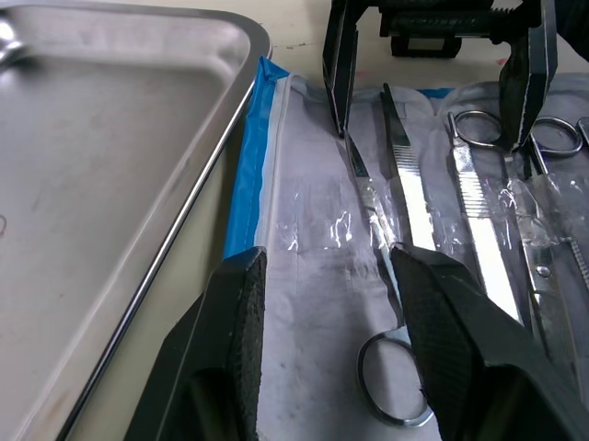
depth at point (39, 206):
6.6 inches
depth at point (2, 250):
6.1 inches
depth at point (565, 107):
6.7 inches
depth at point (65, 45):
9.9 inches
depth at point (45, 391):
4.4 inches
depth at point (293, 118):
7.0 inches
